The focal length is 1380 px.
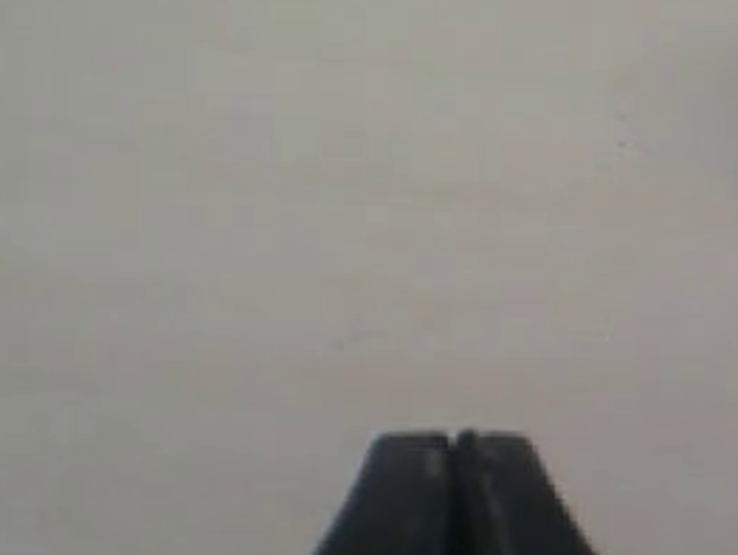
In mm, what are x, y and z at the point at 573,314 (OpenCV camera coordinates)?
(59, 11, 399)

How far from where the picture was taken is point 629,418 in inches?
14.53

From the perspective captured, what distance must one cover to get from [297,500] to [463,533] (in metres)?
0.25

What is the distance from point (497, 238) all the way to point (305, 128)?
79 millimetres

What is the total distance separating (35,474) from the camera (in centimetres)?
34.2

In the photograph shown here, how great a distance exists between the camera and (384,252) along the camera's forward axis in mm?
413

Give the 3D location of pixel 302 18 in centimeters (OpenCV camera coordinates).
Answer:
(-2.5, -9.6, 51.1)

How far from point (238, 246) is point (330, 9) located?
0.14 m

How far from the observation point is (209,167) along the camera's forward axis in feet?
1.44

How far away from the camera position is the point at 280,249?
0.41 metres

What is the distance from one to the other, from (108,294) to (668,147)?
0.20 m

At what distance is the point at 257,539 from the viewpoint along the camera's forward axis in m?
0.33

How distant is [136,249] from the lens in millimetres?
406

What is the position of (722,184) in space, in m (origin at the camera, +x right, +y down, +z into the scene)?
(0.117, -0.031, 0.452)

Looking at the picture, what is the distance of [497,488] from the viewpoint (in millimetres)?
105

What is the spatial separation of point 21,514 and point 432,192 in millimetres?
165

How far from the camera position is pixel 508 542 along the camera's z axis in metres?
0.10

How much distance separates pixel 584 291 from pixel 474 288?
0.108 feet
